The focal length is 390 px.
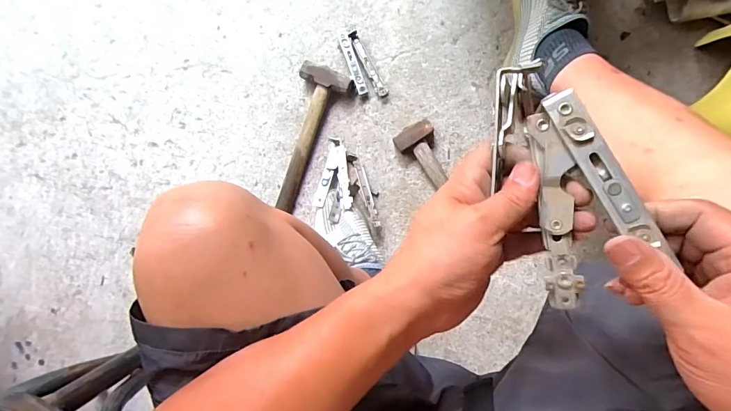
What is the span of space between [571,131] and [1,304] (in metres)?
1.233

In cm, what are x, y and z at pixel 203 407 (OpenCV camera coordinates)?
(-11.0, 13.7, 26.3)

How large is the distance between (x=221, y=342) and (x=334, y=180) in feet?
1.685

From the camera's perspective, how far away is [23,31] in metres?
0.964

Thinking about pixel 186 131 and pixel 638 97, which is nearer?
pixel 638 97

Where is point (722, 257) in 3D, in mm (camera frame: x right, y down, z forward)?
(203, 29, 220)

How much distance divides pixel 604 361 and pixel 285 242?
30.7cm

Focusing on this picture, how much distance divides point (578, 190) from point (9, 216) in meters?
1.185

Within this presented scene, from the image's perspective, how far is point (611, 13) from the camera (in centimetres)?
74.6

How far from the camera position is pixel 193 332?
293 mm

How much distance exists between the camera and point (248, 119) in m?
0.847

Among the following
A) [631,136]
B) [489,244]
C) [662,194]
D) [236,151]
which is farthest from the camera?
[236,151]

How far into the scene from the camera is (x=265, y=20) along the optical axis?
0.855 metres

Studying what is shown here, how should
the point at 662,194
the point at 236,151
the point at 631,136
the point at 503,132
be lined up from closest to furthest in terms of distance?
the point at 503,132 < the point at 662,194 < the point at 631,136 < the point at 236,151

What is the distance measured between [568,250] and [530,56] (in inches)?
20.45

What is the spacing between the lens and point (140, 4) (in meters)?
0.907

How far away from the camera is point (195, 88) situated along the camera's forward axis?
2.847ft

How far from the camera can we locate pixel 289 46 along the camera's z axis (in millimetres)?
841

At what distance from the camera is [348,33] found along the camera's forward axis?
79.9 cm

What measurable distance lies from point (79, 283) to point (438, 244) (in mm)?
946

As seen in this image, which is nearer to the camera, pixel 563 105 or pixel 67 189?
pixel 563 105

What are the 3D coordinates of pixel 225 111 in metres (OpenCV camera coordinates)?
(-0.311, -0.209, 0.857)
